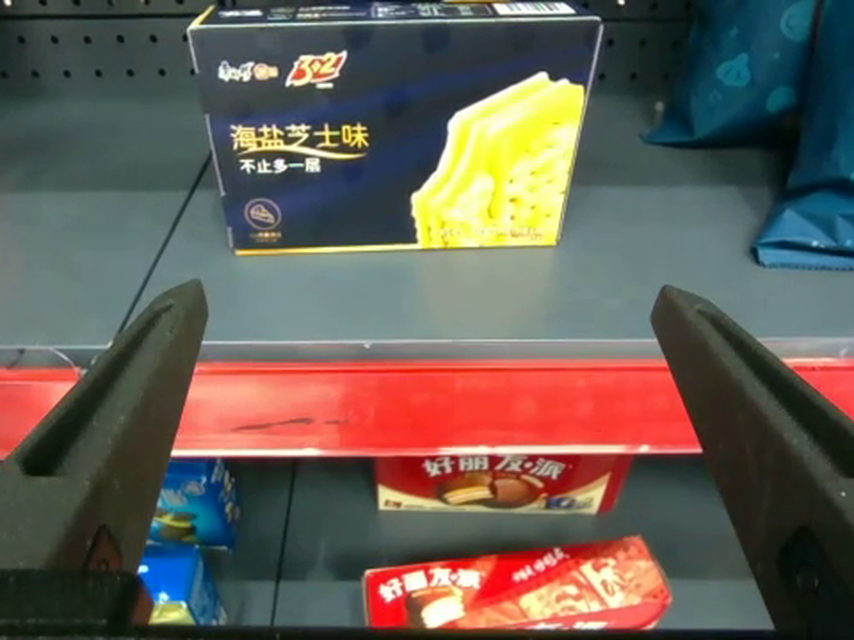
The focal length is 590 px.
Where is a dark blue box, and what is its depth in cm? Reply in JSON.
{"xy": [395, 134], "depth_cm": 27.6}
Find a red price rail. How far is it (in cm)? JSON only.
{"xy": [395, 409], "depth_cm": 24.8}
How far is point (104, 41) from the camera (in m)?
0.444
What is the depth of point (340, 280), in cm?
28.0
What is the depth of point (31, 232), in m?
0.313
